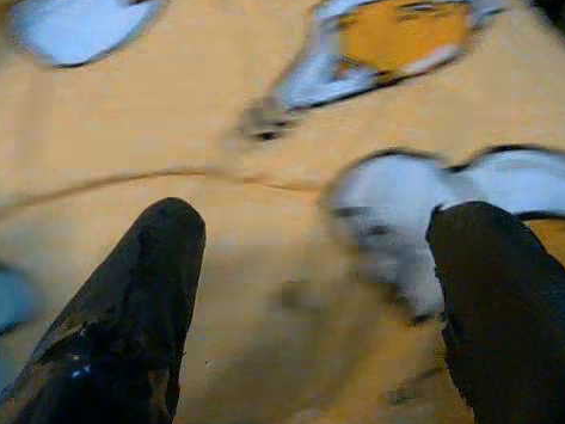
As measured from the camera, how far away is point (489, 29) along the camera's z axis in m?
0.385

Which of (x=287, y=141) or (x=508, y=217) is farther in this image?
(x=287, y=141)

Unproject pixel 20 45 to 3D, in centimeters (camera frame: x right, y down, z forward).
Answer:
(-21.4, -13.6, 38.4)

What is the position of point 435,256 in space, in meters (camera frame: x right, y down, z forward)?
(0.033, 0.009, 0.104)

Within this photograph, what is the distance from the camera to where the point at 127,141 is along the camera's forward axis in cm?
31.8

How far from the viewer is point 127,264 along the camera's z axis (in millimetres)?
73

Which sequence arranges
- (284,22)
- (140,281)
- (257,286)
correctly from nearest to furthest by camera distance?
1. (140,281)
2. (257,286)
3. (284,22)

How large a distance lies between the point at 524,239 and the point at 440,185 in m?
0.224

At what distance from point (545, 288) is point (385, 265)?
0.228 meters

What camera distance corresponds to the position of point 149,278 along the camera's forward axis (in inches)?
2.87

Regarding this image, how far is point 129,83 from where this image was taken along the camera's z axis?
1.156ft

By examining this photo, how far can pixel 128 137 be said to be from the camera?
0.320 meters

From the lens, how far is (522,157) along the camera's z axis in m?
0.308

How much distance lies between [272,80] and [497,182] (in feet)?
0.548

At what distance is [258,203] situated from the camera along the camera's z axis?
29.4 cm

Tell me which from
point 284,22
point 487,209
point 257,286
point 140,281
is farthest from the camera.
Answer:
point 284,22

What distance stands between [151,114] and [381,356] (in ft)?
0.746

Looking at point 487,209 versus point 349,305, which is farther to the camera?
point 349,305

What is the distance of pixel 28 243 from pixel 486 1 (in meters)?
0.411

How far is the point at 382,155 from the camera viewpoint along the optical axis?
0.304 m

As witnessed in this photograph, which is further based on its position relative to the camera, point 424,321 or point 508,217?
point 424,321

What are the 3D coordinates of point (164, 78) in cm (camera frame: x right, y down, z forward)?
(-8.8, -10.0, 35.4)

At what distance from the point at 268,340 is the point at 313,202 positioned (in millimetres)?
92
